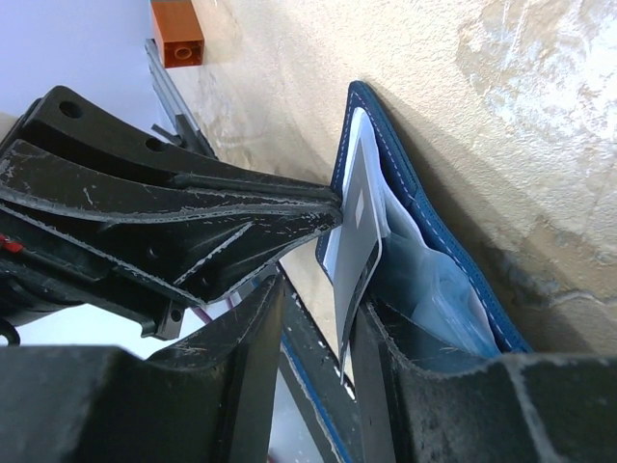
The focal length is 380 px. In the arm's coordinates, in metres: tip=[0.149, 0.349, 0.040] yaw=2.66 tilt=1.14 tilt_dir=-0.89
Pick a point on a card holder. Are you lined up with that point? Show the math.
Card holder: at (406, 187)
Going straight down, the gripper lands at: (347, 272)
Offset right in the image ~ 0.025 m
Offset up in the image ~ 0.046 m
Image right, in the arm's axes = (cos(yaw), sin(yaw)) = (cos(2.66), sin(2.66)) = (-0.886, 0.463)
Image up, in the arm's axes = (-sin(yaw), cos(yaw)) = (-0.463, -0.886)
Move = offset right * image right + offset up * image up = 0.025 * (-0.886, 0.463) + 0.046 * (-0.463, -0.886) = (-0.043, -0.029) m
Goal = tip + move = (0.149, 0.349) + (-0.043, -0.029) = (0.106, 0.320) m
Distance to move = sqrt((-0.043)**2 + (-0.029)**2) = 0.052 m
Lined up (within 0.02 m)? 0.052 >= 0.02, so no
